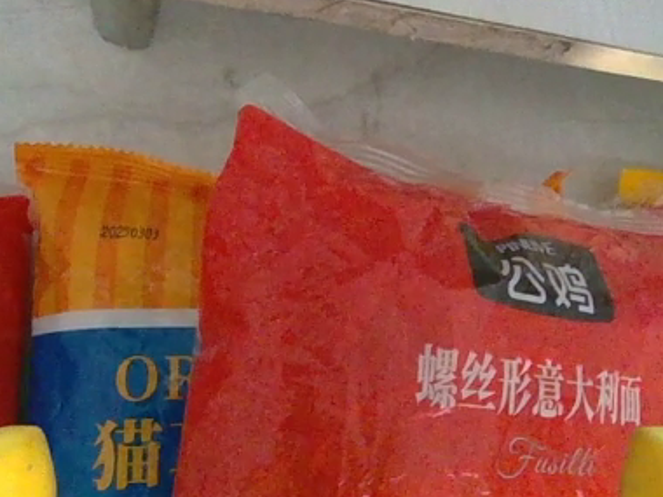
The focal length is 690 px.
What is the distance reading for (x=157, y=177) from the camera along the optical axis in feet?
0.691

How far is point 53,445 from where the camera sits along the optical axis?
0.177 m

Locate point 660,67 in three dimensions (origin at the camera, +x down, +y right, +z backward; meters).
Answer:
(-0.070, 0.126, -0.257)

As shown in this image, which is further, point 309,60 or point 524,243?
point 309,60

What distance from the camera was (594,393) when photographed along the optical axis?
0.574 ft

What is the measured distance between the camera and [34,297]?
0.194 m

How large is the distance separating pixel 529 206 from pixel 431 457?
0.277 ft

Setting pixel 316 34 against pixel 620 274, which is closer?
pixel 620 274

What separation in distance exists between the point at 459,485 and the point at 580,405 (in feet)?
0.130

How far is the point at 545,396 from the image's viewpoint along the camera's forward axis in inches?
6.55

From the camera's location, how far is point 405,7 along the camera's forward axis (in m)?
0.216

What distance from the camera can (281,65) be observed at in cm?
26.8

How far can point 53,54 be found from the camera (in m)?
0.238

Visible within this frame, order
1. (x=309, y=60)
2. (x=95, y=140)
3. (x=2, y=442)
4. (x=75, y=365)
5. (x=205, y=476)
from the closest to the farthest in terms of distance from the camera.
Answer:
(x=2, y=442)
(x=205, y=476)
(x=75, y=365)
(x=95, y=140)
(x=309, y=60)

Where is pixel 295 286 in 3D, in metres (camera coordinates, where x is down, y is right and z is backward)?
(0.008, -0.008, -0.154)

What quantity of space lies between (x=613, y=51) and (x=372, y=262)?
0.490 feet

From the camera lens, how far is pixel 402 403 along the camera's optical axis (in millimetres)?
152

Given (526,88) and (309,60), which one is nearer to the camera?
(309,60)

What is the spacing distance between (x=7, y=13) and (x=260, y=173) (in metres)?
0.139

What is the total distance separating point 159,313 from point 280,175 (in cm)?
5.3

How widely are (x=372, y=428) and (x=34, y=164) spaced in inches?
4.92

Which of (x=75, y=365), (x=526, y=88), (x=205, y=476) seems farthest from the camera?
(x=526, y=88)

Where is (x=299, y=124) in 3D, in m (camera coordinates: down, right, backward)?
(-0.031, -0.008, -0.169)
